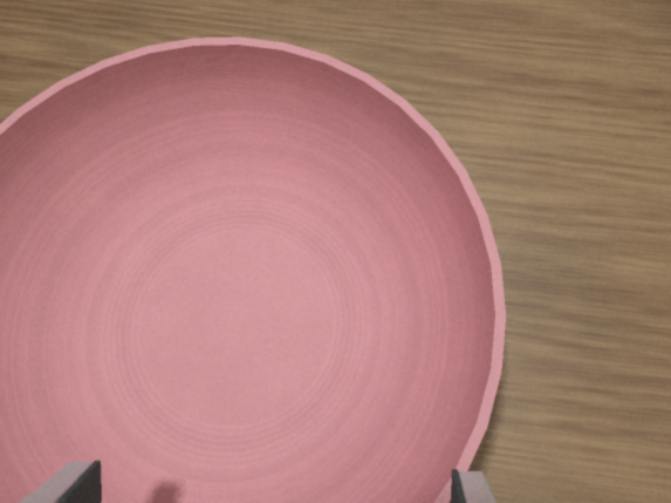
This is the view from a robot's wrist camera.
Find: distance between gripper tips and the bowl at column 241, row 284. Answer in a sentence.
The bowl is 8.7 centimetres away.
Say the move that gets the fingers lined up with the spot at column 611, row 154. Answer in a sentence.
Shift it 12.3 centimetres to the right and 8.3 centimetres up.
what move, relative to the hand itself, reaches the spot at column 125, row 89
Reply in plain English.
6.2 centimetres to the left, 10.6 centimetres up and 6.7 centimetres forward, relative to the hand.
Which way to the spot at column 151, row 311 from the tool tip, left or right? Tell me briefly.
Hmm, left.
Gripper-frame vertical error to the spot at column 151, row 311? Tell me briefly.
Estimate: 2.5 centimetres up.
Along the gripper's pointing direction, would the spot at column 611, row 154 lie beyond a 5 centimetres advance? (Y/N)
Y
